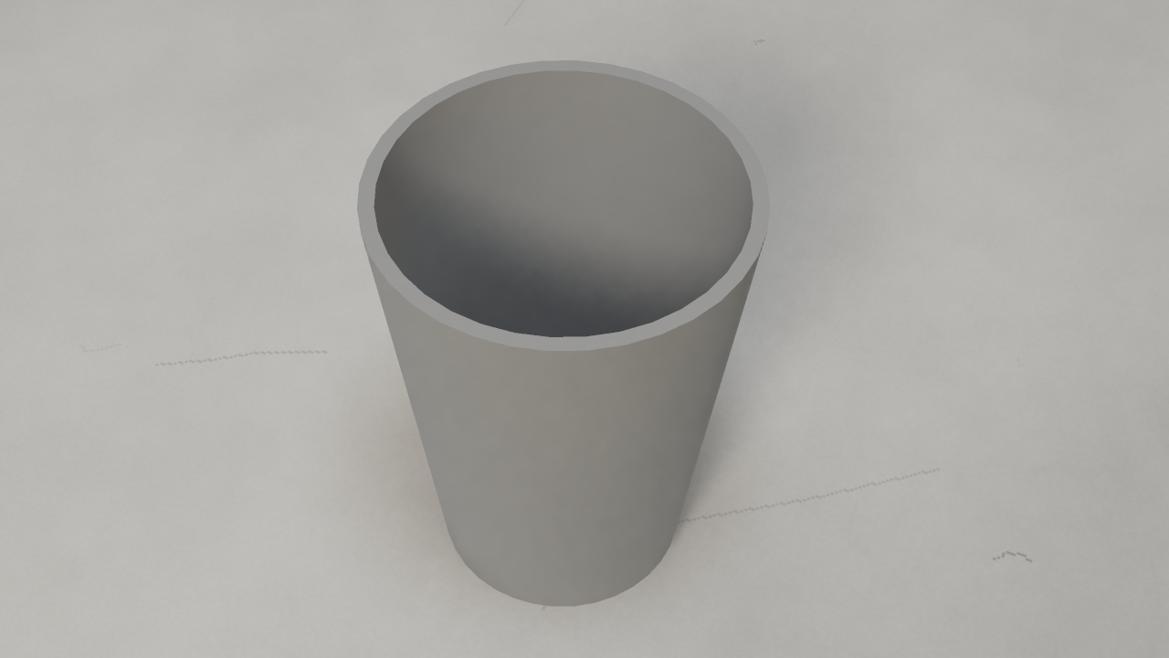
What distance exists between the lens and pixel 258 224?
1.408 ft

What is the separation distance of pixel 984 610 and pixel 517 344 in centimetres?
13.6

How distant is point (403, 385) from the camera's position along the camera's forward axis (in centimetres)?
39.5

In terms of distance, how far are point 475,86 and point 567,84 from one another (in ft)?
0.060

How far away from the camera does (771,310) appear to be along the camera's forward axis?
0.412m

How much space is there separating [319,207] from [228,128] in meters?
0.040

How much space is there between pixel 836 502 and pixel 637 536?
0.057m

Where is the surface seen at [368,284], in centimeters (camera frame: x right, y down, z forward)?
(-5.3, -1.1, 41.6)

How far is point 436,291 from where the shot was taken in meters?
0.340

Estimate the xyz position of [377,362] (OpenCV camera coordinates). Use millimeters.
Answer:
(-49, 8, 400)

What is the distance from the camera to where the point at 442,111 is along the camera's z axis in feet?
1.044

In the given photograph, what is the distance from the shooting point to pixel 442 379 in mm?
298

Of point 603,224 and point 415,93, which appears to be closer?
point 603,224

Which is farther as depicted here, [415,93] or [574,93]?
[415,93]

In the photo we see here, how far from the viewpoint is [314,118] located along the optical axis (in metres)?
0.455

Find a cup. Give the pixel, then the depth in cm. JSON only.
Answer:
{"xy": [563, 253], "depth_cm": 35.3}

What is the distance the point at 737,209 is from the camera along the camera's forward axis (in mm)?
312

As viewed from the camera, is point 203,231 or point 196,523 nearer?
point 196,523
